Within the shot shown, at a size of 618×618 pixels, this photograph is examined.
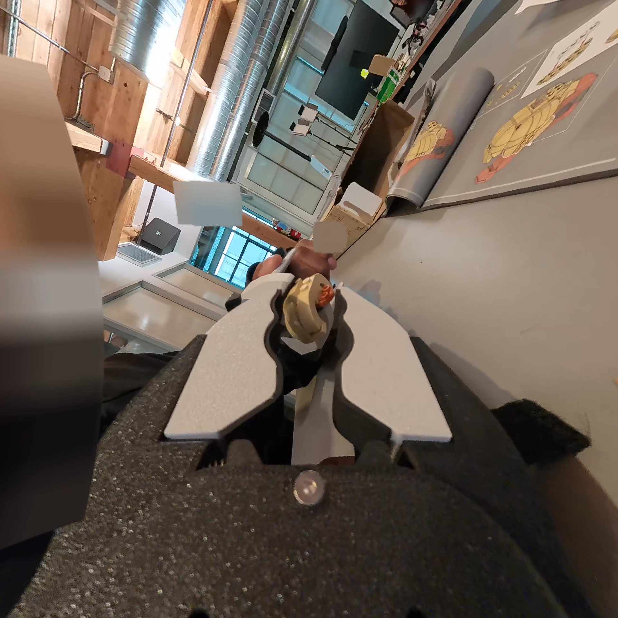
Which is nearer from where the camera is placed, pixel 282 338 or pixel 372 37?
pixel 282 338

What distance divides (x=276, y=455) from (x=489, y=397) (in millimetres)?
271

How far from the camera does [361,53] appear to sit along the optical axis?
107.24 inches

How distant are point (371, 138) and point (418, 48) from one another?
9.132 feet

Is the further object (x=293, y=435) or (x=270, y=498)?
(x=293, y=435)

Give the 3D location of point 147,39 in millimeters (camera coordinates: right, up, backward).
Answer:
(-1251, 2082, -2005)

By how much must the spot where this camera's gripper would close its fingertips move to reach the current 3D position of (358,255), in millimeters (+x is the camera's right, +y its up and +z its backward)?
(85, 83, -303)

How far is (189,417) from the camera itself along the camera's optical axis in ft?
0.216

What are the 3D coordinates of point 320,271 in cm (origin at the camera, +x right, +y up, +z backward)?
(1.1, 3.5, -24.5)

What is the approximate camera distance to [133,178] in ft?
9.999

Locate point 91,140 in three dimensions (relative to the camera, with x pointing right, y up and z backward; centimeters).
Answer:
(-210.2, 163.2, -250.7)

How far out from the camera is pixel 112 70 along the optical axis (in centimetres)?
250.1

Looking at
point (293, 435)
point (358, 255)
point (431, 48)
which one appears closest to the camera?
point (293, 435)

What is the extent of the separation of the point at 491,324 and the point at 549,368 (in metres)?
0.037

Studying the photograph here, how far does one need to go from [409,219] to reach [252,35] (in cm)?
535.2

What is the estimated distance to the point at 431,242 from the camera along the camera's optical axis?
9.14 inches

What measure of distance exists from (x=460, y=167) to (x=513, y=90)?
64 millimetres

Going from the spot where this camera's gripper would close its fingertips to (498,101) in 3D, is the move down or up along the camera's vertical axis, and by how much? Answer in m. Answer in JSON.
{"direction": "up", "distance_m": 0.172}

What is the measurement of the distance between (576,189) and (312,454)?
0.272 m

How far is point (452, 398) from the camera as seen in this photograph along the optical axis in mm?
72

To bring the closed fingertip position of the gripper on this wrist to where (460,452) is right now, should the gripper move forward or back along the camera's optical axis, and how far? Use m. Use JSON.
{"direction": "back", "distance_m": 0.084}

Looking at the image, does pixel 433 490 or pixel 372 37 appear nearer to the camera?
pixel 433 490

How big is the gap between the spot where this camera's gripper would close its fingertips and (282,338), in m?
0.084

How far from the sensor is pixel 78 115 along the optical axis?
2631 mm

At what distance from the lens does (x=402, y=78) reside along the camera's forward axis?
259.6 centimetres

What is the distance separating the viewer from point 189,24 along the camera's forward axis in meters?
3.357

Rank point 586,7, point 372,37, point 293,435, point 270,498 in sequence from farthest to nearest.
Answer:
point 372,37 → point 293,435 → point 586,7 → point 270,498
